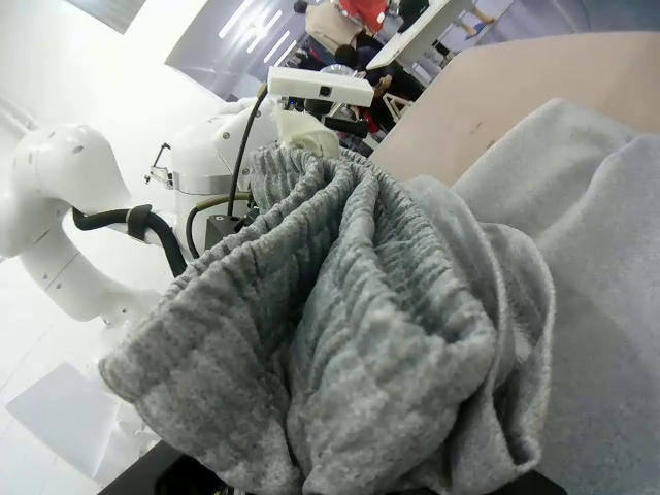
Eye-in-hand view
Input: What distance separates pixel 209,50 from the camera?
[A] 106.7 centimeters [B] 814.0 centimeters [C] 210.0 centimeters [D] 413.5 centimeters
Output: [D] 413.5 centimeters
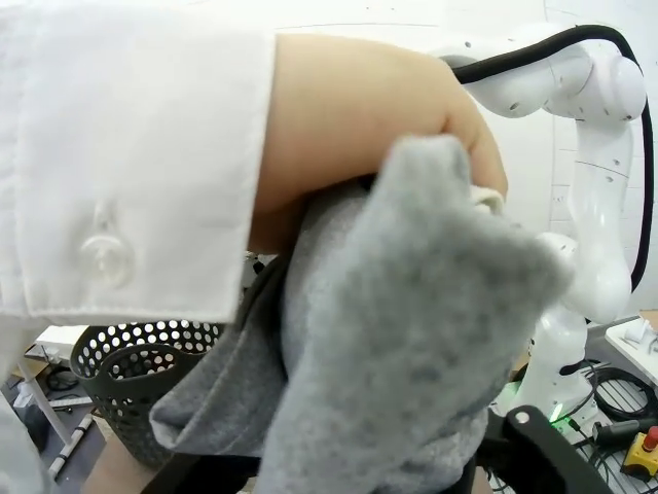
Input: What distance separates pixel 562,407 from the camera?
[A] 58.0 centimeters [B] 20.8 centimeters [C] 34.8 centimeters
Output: [A] 58.0 centimeters
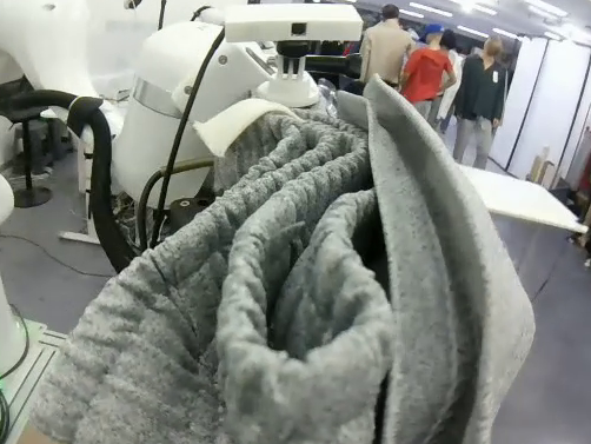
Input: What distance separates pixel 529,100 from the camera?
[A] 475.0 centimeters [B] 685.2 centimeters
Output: [A] 475.0 centimeters
